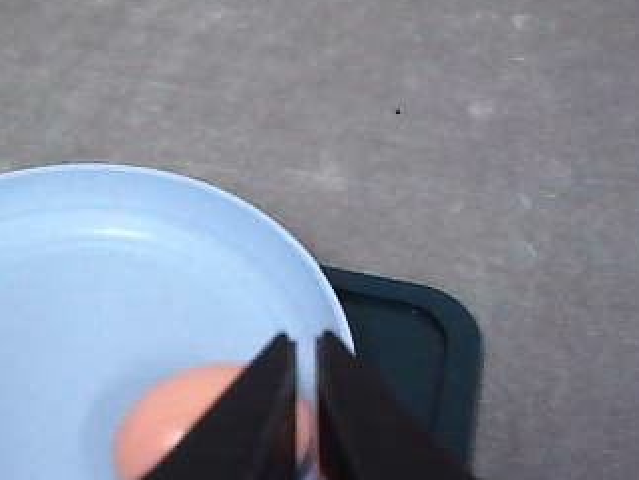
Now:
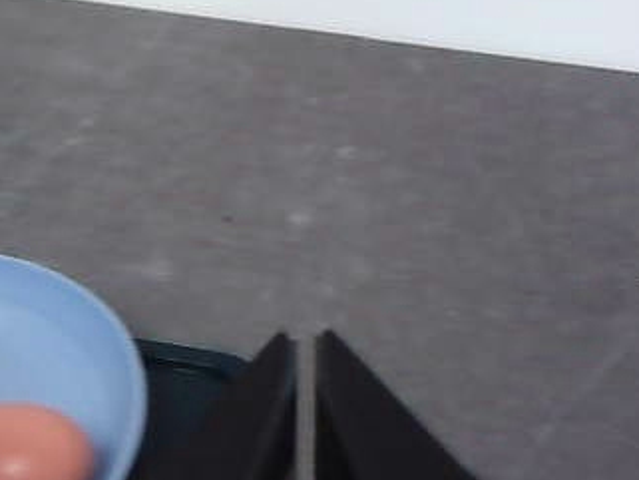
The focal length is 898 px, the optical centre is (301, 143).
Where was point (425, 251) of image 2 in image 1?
[629, 149]
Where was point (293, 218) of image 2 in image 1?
[472, 108]
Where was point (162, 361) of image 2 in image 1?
[354, 294]
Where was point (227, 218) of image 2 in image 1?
[399, 110]
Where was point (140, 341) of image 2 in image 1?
[327, 270]
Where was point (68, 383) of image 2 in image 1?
[262, 326]
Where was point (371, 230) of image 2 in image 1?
[563, 122]
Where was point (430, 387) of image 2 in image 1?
out of view
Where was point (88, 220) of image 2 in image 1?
[247, 115]
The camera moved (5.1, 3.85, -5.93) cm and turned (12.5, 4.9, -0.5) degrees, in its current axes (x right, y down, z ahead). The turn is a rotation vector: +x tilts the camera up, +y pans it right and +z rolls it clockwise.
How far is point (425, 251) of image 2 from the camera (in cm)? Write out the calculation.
Match in image 1: (629, 149)
Lens distortion: small
With the camera's turn undone = (629, 149) rotated by (-12.5, -4.9, 0.5) degrees = (550, 348)
Parallax in x = 550 - 425 = 125 px
Pixels from centre = 550 - 301 = 249 px
Depth = (focal length * move right - pixels from centre * move ahead) / parallax = (898 * 5.1 - 249 * (-5.93)) / 125 = (4579.8 - (-1476.57)) / 125 = 6056.37 / 125 = 48.5 cm
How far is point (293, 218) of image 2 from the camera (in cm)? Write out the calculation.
Match in image 1: (472, 108)
Lens distortion: small
With the camera's turn undone = (472, 108) rotated by (-12.5, -4.9, 0.5) degrees = (395, 306)
Parallax in x = 395 - 293 = 102 px
Pixels from centre = 395 - 301 = 94 px
Depth = (focal length * move right - pixels from centre * move ahead) / parallax = (898 * 5.1 - 94 * (-5.93)) / 102 = (4579.8 - (-557.42)) / 102 = 5137.22 / 102 = 50.4 cm
